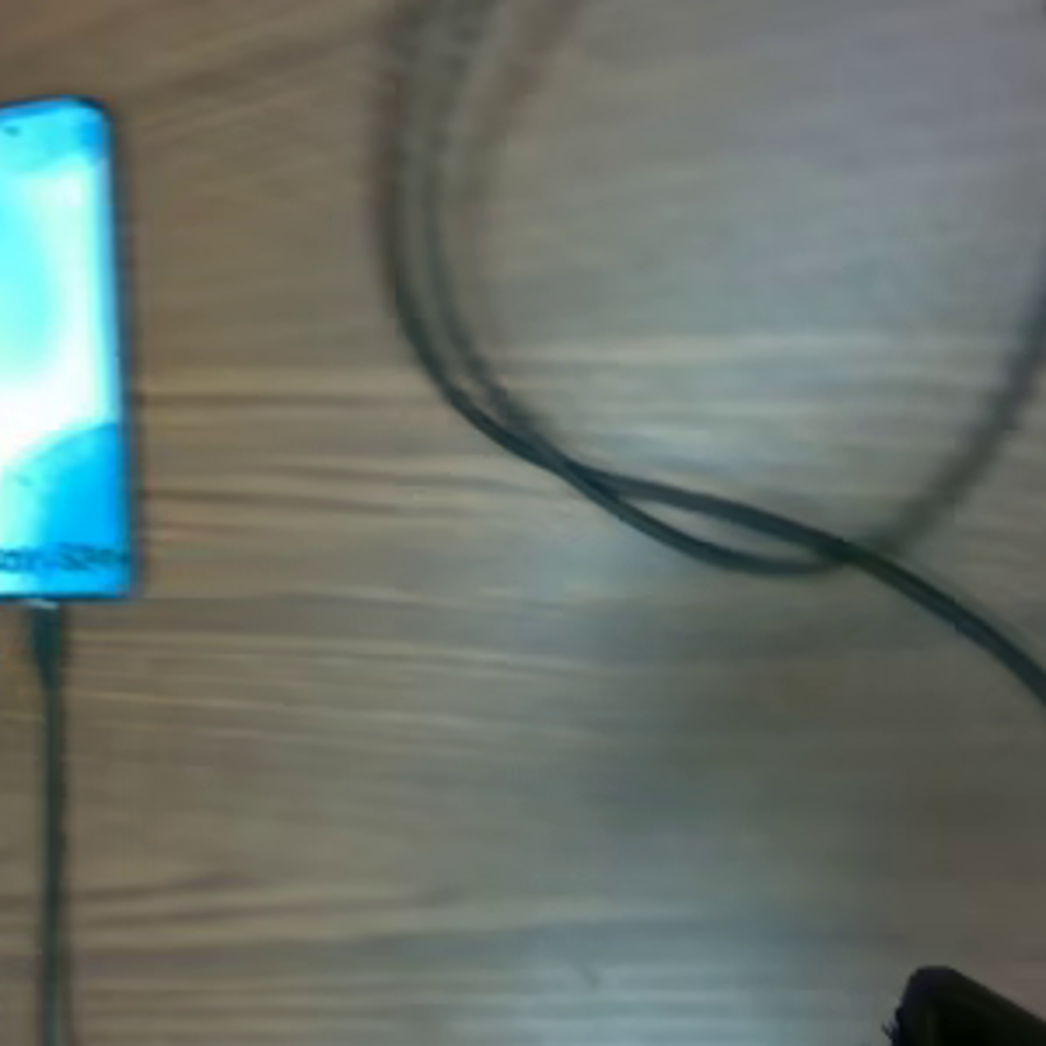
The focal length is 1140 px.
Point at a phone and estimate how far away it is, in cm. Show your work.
Location: (1, 169)
Opposite edges: (2, 109), (32, 595)
Size in pixels = √((32 - 2)² + (595 - 109)²) = 487 px
Real size ≈ 15.6 cm
Distance from the camera = focal length · real size / size in pixels = 1140 · 15.6 / 487 = 36.5 cm
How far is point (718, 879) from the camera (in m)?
0.328
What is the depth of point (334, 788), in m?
0.363
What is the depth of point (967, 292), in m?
0.290
